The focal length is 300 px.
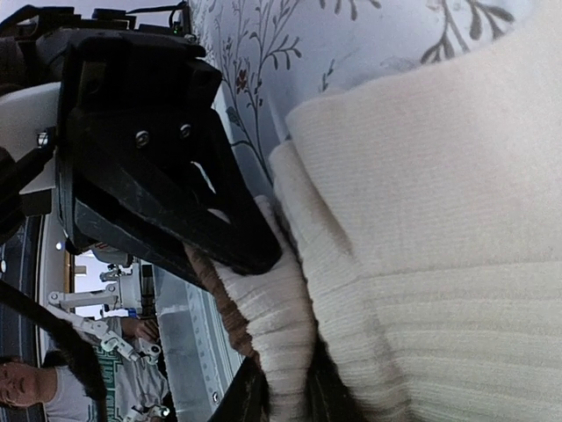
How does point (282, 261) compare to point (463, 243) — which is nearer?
point (463, 243)

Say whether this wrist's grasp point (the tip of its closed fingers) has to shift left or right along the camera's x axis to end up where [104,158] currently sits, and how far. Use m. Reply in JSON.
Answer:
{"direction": "left", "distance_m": 0.060}

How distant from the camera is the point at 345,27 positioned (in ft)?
0.281

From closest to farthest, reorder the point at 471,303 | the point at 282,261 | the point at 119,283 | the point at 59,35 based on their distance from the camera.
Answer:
1. the point at 471,303
2. the point at 282,261
3. the point at 59,35
4. the point at 119,283

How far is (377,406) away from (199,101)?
0.128 meters

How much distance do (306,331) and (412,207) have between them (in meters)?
0.045

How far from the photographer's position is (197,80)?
0.376 feet

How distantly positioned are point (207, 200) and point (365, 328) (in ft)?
0.260

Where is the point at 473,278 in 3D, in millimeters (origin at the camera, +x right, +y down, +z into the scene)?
(37, 14, 49)

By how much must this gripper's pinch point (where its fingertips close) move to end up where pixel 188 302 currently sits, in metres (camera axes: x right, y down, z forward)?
(-0.095, 0.041, 0.185)

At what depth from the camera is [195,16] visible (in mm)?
316

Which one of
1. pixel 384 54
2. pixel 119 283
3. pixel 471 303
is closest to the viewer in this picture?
pixel 471 303

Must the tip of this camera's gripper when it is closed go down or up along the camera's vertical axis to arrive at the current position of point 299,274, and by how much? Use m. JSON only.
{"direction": "up", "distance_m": 0.032}

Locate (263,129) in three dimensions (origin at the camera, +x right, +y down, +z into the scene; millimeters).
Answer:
(-9, -37, 136)

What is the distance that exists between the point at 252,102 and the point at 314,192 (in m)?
0.082

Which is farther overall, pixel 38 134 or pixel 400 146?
pixel 38 134

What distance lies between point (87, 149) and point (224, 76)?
0.429 feet

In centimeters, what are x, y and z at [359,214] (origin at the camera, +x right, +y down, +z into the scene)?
(1.9, 0.1, 7.3)

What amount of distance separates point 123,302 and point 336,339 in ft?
3.136

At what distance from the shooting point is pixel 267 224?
0.342ft

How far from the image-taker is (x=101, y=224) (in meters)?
0.102

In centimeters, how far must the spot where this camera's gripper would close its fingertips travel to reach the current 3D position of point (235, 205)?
5.8

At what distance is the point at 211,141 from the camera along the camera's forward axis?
120 millimetres

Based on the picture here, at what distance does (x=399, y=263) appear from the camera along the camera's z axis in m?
0.064

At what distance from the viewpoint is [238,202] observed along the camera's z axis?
4.23 inches

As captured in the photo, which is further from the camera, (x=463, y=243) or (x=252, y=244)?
(x=252, y=244)

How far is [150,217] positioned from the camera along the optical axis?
3.59 inches
